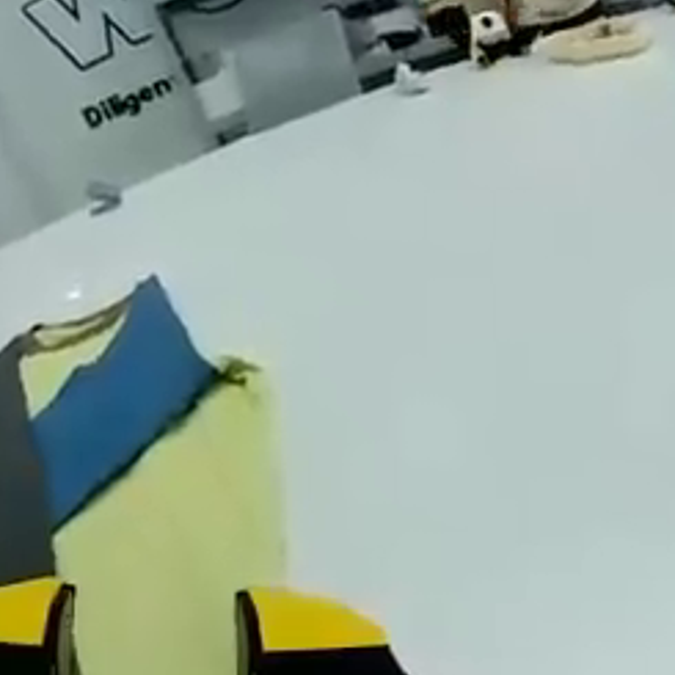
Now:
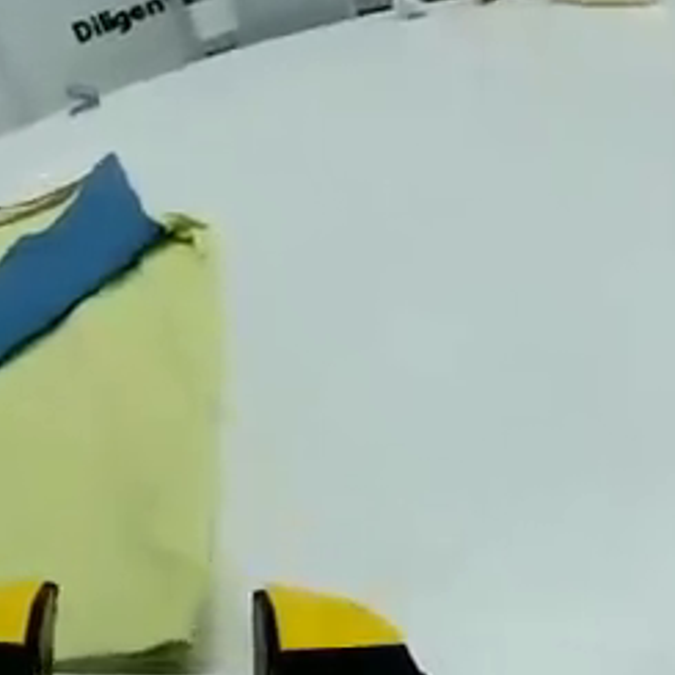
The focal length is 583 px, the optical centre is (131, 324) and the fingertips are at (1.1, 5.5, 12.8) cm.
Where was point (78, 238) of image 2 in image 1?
[132, 372]
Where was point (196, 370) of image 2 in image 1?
[261, 518]
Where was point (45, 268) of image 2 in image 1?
[106, 405]
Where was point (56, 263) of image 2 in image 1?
[115, 399]
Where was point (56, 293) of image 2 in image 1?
[121, 434]
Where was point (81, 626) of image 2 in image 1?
out of view
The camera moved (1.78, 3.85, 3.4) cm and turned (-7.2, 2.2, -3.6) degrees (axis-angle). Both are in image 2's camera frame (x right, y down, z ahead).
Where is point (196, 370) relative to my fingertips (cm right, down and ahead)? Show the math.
Match in image 1: (261, 518)
Lens distortion: too large to triangulate
Estimated depth: about 21.2 cm
Right of the camera = (x - centre x) * depth / focal length = (196 - 131) * 21.2 / 583 = 2.4 cm
Down from the camera = (y - centre y) * depth / focal length = (370 - 324) * 21.2 / 583 = 1.7 cm
Offset = (right, down, depth) - fingertips = (2.4, 1.7, 21.2) - (1.1, 5.5, 12.8) = (1.3, -3.8, 8.4) cm
Would closing now pinch that exact spot? no
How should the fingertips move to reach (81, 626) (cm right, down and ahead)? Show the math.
Match in image 1: out of view, so can't triangulate
Estimated depth: about 13.6 cm
Right of the camera: about -1.3 cm
Down from the camera: about 7.8 cm
Offset = (right, down, depth) - fingertips = (-1.3, 7.8, 13.6) - (1.1, 5.5, 12.8) = (-2.4, 2.3, 0.8) cm
Would closing now pinch that exact spot? no
